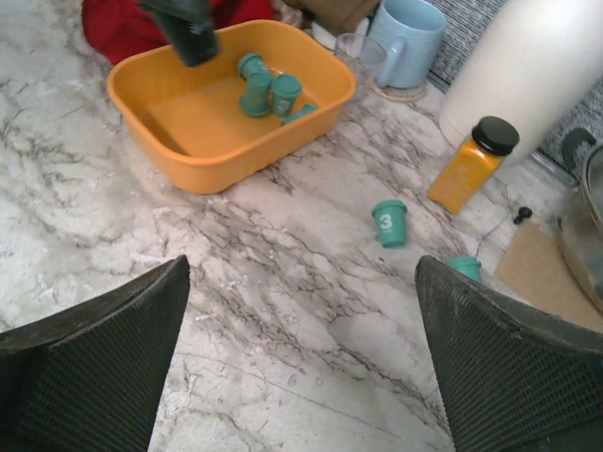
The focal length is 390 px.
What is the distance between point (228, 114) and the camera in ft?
1.51

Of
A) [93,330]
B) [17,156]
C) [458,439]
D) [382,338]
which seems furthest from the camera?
[17,156]

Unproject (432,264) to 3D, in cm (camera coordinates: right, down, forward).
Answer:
(4.5, 1.3, 13.3)

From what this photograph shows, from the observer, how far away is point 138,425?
10.5cm

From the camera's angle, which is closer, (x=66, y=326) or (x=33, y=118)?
(x=66, y=326)

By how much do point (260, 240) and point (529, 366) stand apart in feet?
1.04

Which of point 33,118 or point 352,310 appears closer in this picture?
point 352,310

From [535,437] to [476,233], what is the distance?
39.4cm

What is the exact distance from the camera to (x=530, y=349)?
0.243 ft

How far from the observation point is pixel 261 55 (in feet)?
1.64

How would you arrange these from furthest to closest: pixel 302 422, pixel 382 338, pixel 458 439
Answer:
1. pixel 382 338
2. pixel 302 422
3. pixel 458 439

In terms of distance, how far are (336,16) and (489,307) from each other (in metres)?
0.51

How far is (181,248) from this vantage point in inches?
14.20

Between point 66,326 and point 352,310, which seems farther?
point 352,310

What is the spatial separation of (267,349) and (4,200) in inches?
10.61

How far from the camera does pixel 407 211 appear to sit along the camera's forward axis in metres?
0.43

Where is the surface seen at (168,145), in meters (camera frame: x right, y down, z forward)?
(-0.141, -0.085, 0.419)

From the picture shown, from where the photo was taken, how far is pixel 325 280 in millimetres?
370

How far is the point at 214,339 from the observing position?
322 millimetres

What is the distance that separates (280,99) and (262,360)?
283 mm

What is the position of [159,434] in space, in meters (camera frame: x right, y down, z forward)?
(-0.100, 0.147, 0.278)

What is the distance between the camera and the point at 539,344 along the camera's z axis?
0.235ft

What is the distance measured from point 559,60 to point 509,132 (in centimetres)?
9.5
